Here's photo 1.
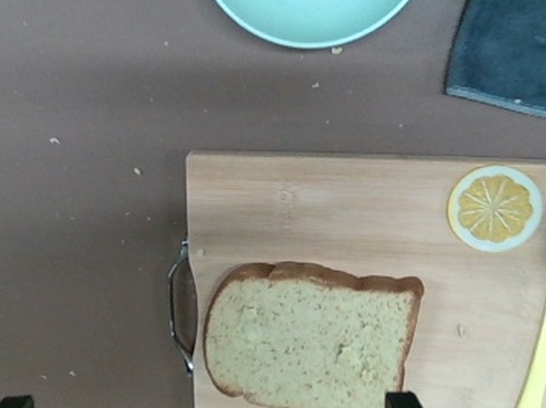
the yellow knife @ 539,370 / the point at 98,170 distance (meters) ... 0.34
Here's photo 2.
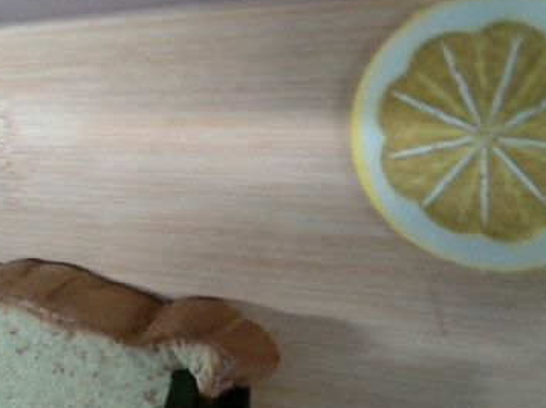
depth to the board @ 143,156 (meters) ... 0.16
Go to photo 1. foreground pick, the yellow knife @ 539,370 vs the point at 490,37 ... point at 490,37
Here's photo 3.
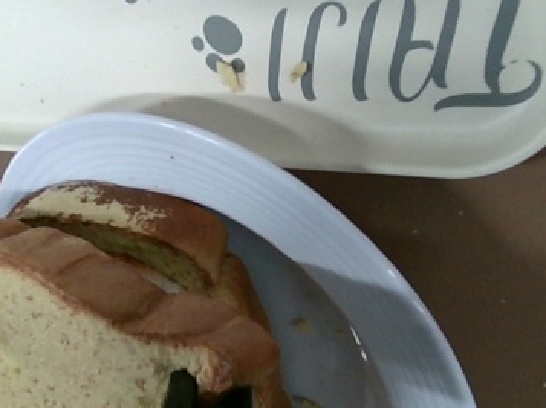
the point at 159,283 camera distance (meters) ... 0.19
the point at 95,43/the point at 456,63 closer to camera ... point at 456,63
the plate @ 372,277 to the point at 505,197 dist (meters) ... 0.05
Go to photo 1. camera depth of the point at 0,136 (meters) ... 0.42
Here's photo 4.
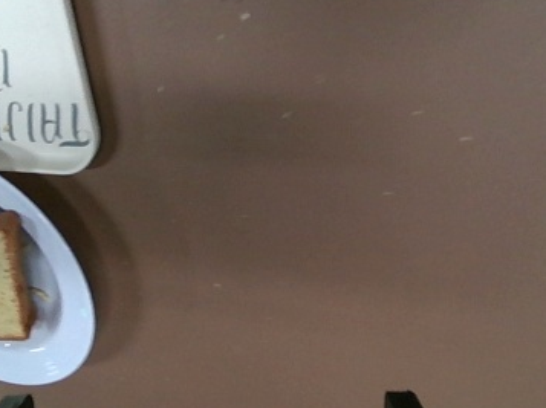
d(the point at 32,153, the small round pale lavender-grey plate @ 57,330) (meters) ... 0.14
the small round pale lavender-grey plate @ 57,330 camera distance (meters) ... 0.46
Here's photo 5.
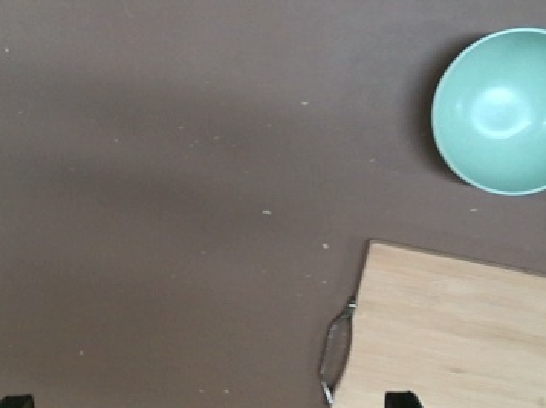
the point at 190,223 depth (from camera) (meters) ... 0.57
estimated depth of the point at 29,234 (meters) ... 0.59
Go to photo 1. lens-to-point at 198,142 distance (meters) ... 0.41
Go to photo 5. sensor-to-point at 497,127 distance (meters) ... 0.52
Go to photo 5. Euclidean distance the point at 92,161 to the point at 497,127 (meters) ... 0.37
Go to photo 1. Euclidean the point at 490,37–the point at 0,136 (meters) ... 0.34
